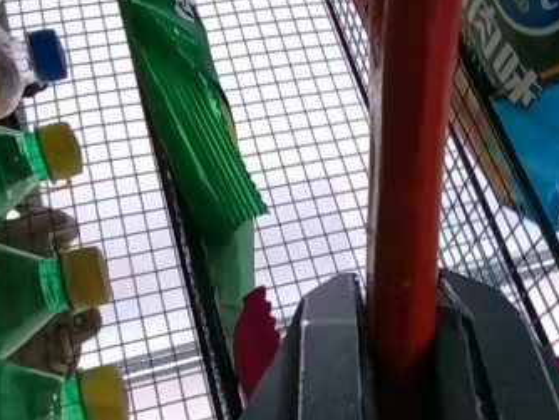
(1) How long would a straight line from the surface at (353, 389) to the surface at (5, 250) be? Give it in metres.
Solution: 0.304 meters
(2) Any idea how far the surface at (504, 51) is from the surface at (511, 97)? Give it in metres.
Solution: 0.019 meters
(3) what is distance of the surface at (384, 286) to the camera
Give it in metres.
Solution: 0.069 meters
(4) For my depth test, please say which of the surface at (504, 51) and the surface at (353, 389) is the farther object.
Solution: the surface at (504, 51)
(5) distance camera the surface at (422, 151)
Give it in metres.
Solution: 0.065 meters
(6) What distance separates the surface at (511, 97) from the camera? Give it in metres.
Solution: 0.264 meters
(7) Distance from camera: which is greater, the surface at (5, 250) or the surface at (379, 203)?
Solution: the surface at (5, 250)
